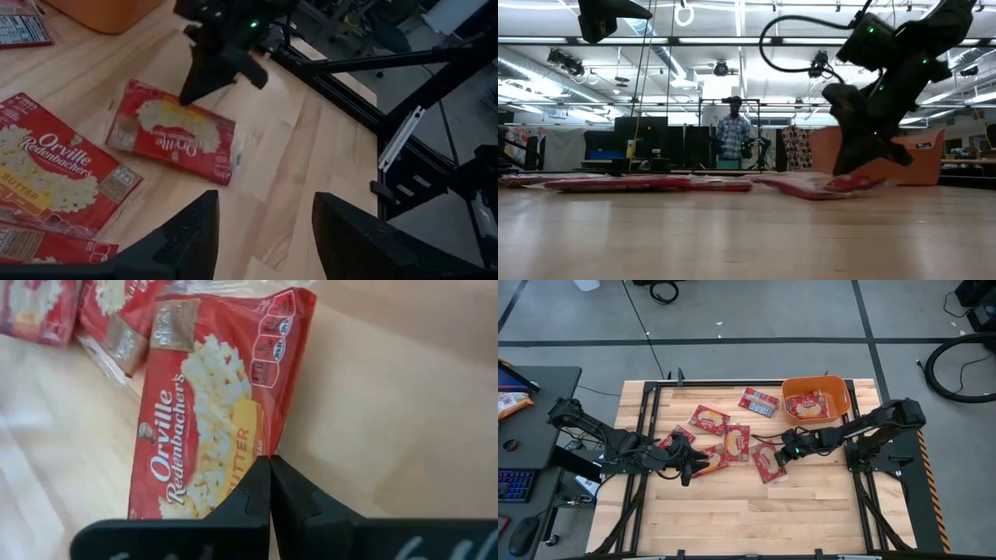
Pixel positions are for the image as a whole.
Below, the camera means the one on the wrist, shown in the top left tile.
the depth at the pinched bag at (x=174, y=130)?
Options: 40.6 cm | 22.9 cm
40.6 cm
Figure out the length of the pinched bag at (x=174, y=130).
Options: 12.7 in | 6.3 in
6.3 in
